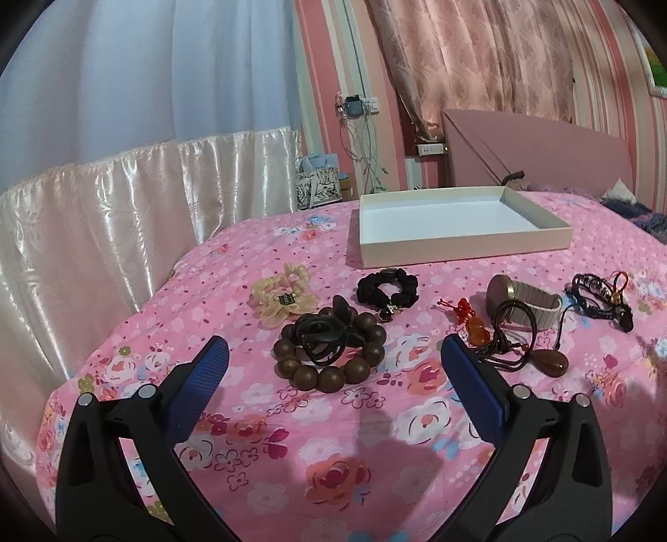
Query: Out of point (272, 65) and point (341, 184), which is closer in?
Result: Comparing point (272, 65) and point (341, 184), the smaller distance from the camera belongs to point (272, 65).
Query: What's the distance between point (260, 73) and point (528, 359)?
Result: A string stretched from point (260, 73) to point (528, 359) would measure 37.7 inches.
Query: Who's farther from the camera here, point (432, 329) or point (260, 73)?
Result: Of point (432, 329) and point (260, 73), the one with the larger depth is point (260, 73).
